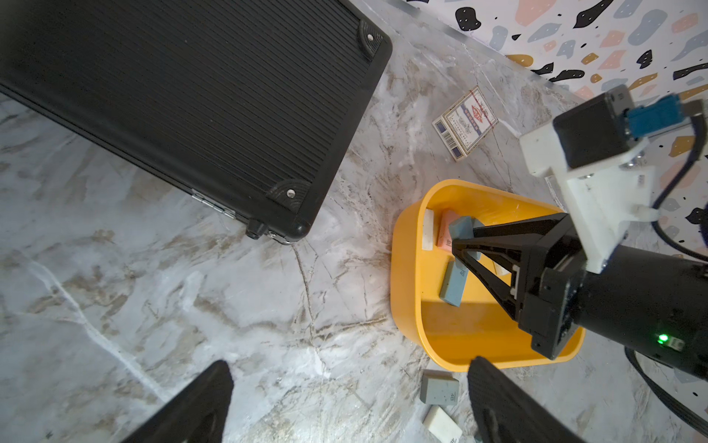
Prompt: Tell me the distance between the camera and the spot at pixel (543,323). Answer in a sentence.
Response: The depth is 16.0 centimeters.

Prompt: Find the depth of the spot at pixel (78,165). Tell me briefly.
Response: Close to 18.7 centimeters.

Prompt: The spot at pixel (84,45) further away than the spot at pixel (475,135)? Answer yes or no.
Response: No.

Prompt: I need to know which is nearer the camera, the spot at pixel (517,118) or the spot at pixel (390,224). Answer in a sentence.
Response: The spot at pixel (390,224) is in front.

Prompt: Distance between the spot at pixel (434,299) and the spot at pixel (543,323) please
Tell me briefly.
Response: About 13.2 centimeters.

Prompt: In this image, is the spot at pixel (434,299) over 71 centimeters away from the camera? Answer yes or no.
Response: No.

